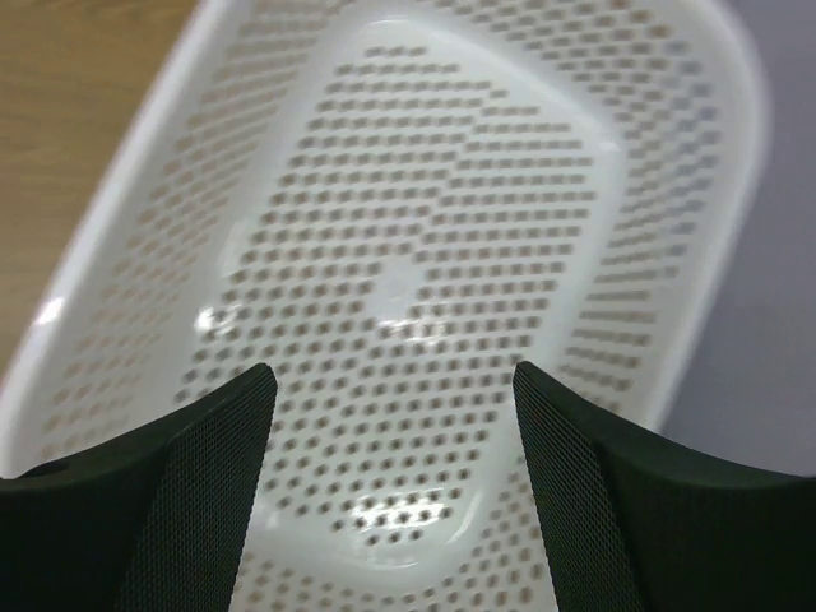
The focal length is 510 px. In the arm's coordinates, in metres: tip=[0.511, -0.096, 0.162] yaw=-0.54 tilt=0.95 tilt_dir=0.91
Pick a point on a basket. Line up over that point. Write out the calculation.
Basket: pixel (389, 200)
Where the gripper would land: (363, 360)
Error right in the image: about 0.016 m
Error up in the image: about 0.092 m
Image right, in the arm's axes = (cos(yaw), sin(yaw)) = (cos(-0.54), sin(-0.54)) = (0.858, -0.514)
Image up, in the arm's axes = (-sin(yaw), cos(yaw)) = (0.514, 0.858)
Move = error right * image right + error up * image up = 0.016 * (0.858, -0.514) + 0.092 * (0.514, 0.858) = (0.061, 0.071) m
New position = tip + move = (0.511, -0.096) + (0.061, 0.071) = (0.572, -0.025) m
Length of the move = sqrt(0.061^2 + 0.071^2) = 0.094 m
Already lined up (within 0.02 m)? 0.094 >= 0.02, so no
